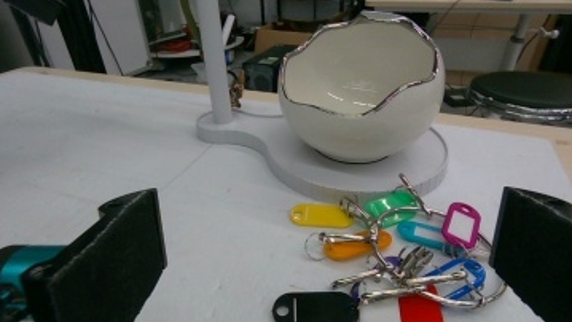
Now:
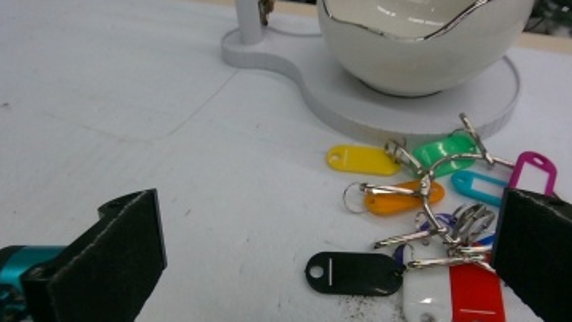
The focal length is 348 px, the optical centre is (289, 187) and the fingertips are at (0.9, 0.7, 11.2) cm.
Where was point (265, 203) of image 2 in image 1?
[235, 255]
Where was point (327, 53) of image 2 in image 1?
[288, 129]
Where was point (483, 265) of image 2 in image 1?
[425, 294]
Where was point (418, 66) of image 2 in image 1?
[361, 136]
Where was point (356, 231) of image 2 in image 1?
[317, 275]
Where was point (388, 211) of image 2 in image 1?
[344, 256]
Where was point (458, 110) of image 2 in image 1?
[398, 172]
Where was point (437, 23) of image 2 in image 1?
[377, 105]
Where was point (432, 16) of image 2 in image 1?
[372, 101]
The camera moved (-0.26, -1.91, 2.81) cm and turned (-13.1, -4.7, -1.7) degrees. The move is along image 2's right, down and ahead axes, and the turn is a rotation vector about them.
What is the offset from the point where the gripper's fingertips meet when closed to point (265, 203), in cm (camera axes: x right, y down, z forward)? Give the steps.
Match in image 1: (235, 255)
Lens distortion: small
Without the rotation = (235, 255) rotated by (13.1, 4.7, 1.7) degrees = (264, 173)
Parallax in y = 173 - 203 = -30 px
Pixels from centre = 173 - 187 = -14 px
Depth = (focal length * move down - pixels from centre * move ahead) / parallax = (348 * (-1.91) - (-14) * 2.81) / (-30) = (-664.68 - (-39.34)) / (-30) = -625.34 / (-30) = 20.8 cm
Right of the camera = (x - centre x) * depth / focal length = (265 - 289) * 20.8 / 348 = -1.4 cm
Down from the camera = (y - centre y) * depth / focal length = (203 - 187) * 20.8 / 348 = 1.0 cm
Offset = (right, down, depth) - fingertips = (-1.4, 1.0, 20.8) - (0.9, 0.7, 11.2) = (-2.3, 0.3, 9.6) cm
If I closed now, would that point be between the fingertips? no
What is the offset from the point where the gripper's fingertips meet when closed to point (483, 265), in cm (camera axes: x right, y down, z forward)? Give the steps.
Match in image 1: (425, 294)
Lens distortion: small
Without the rotation = (425, 294) rotated by (13.1, 4.7, 1.7) degrees = (450, 218)
Parallax in y = 218 - 265 = -47 px
Pixels from centre = 218 - 187 = 31 px
Depth = (focal length * move down - pixels from centre * move ahead) / parallax = (348 * (-1.91) - 31 * 2.81) / (-47) = (-664.68 - 87.11) / (-47) = -751.79 / (-47) = 16.0 cm
Right of the camera = (x - centre x) * depth / focal length = (483 - 289) * 16.0 / 348 = 8.9 cm
Down from the camera = (y - centre y) * depth / focal length = (265 - 187) * 16.0 / 348 = 3.6 cm
Offset = (right, down, depth) - fingertips = (8.9, 3.6, 16.0) - (0.9, 0.7, 11.2) = (8.0, 2.9, 4.8) cm
If I closed now, would that point be between the fingertips? no
